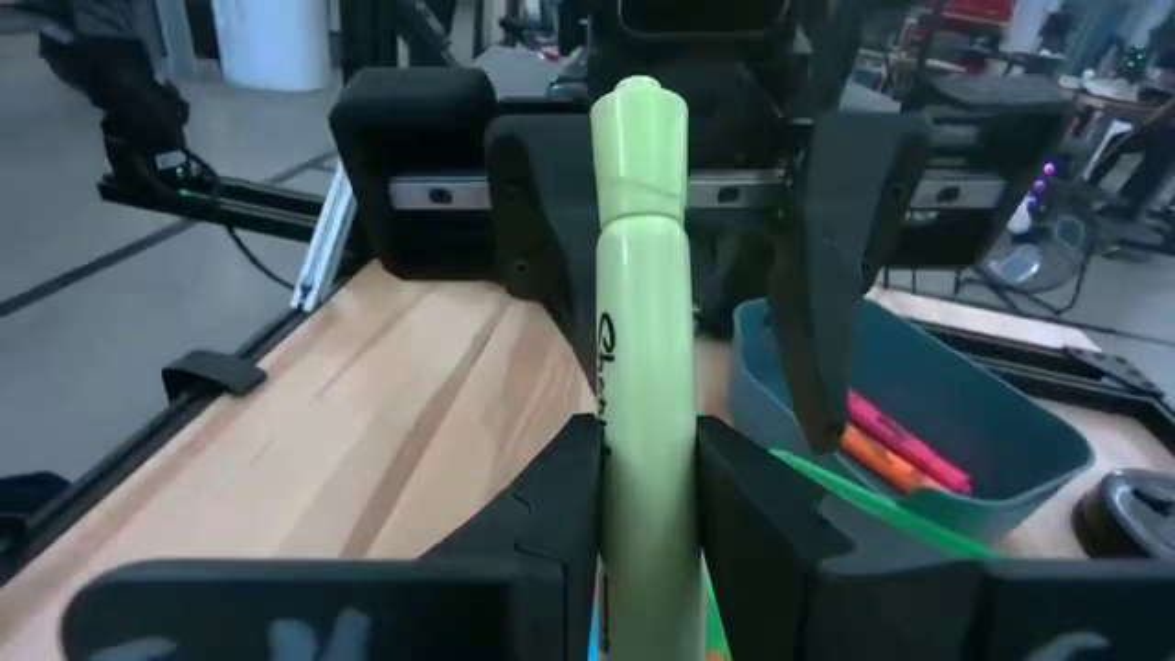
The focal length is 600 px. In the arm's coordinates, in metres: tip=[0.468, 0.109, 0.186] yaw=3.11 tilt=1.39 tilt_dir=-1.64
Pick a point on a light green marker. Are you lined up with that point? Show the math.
Light green marker: at (643, 313)
Going straight down, the gripper lands at: (647, 434)
Gap right in the image ≈ -0.006 m
Gap up in the image ≈ 0.002 m
Image right, in the arm's axes = (cos(yaw), sin(yaw)) = (cos(3.11), sin(3.11)) = (-1.000, 0.032)
Image up, in the arm's axes = (-sin(yaw), cos(yaw)) = (-0.032, -1.000)
Move = gap right × image right + gap up × image up = -0.006 × (-1.000, 0.032) + 0.002 × (-0.032, -1.000) = (0.006, -0.002) m
Target = tip + move = (0.468, 0.109) + (0.006, -0.002) = (0.474, 0.107) m
Length of the move = √(0.006² + (-0.002)²) = 0.006 m
Lined up (within 0.02 m)? 0.006 < 0.02, so yes
